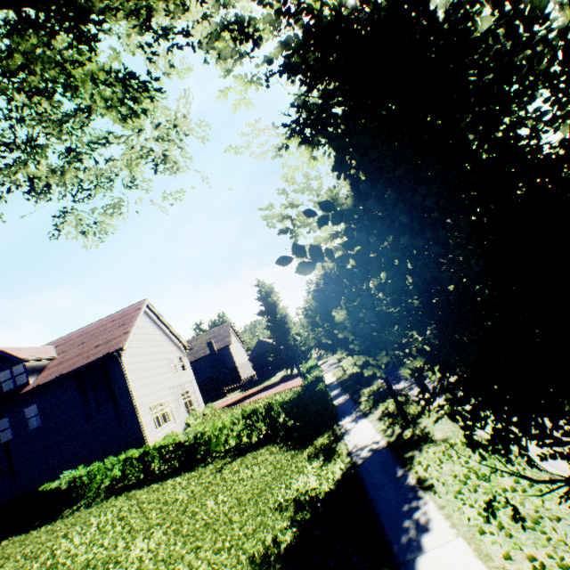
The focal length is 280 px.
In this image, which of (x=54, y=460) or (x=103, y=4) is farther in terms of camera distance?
(x=54, y=460)

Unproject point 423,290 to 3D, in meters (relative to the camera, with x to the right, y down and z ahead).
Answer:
(1.34, 0.06, 2.75)

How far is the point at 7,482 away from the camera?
17875 mm

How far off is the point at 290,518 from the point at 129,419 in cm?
1531

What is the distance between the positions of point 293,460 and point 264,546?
418cm

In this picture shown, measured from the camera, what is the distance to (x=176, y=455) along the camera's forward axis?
13.7m

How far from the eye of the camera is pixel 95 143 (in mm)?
7023

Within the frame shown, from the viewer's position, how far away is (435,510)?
5.28m

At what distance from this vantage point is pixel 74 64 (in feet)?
13.0

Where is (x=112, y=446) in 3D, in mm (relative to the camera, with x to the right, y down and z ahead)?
(-10799, 10130, 17859)

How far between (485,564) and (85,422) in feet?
71.3

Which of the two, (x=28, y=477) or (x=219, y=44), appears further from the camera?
(x=28, y=477)

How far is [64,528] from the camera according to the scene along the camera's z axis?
10930mm

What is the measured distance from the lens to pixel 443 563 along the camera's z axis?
425 centimetres

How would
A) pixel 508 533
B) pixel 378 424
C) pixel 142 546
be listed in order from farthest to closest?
pixel 378 424 → pixel 142 546 → pixel 508 533

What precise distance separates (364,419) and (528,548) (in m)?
7.79

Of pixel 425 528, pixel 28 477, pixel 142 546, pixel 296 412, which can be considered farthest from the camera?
pixel 28 477

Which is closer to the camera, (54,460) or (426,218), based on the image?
(426,218)

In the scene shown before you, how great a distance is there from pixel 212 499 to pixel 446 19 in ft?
39.1

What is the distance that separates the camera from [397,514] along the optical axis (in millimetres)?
5625

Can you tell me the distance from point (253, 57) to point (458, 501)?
7.46 metres

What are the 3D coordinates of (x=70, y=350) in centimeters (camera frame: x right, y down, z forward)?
(-1618, 495, 2153)

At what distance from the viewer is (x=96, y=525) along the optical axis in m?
10.0
